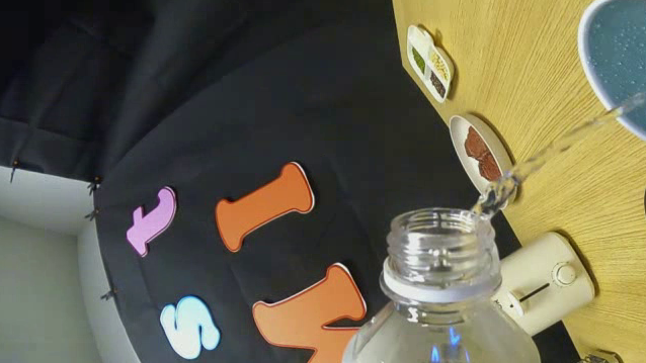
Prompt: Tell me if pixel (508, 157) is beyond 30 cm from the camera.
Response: yes

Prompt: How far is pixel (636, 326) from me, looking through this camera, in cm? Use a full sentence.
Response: The depth of pixel (636, 326) is 21.4 cm.

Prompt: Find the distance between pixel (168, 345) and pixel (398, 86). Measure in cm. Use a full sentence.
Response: The estimated distance from pixel (398, 86) to pixel (168, 345) is 108.4 cm.

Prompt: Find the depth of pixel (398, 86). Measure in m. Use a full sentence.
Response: In this image, the depth of pixel (398, 86) is roughly 0.828 m.

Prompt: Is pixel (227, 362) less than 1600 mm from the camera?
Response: yes

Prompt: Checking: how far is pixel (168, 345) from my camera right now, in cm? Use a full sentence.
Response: The distance from the camera to pixel (168, 345) is 86.4 cm.

